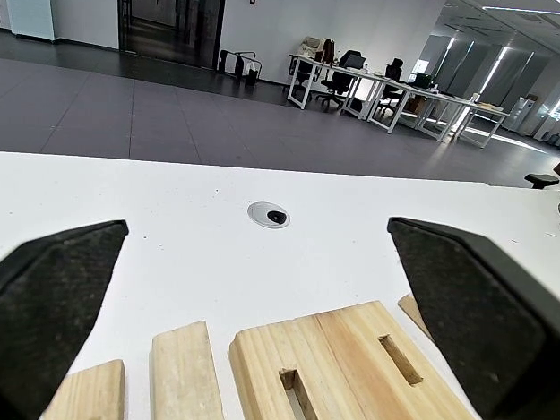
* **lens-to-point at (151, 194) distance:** 34.4 centimetres.
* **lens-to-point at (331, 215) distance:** 41.8 centimetres.
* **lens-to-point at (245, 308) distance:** 23.7 centimetres.
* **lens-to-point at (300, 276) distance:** 29.0 centimetres.
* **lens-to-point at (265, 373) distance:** 16.7 centimetres.
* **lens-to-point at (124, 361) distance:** 17.6 centimetres.
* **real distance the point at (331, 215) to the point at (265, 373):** 28.3 centimetres.
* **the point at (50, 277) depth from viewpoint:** 6.0 centimetres.
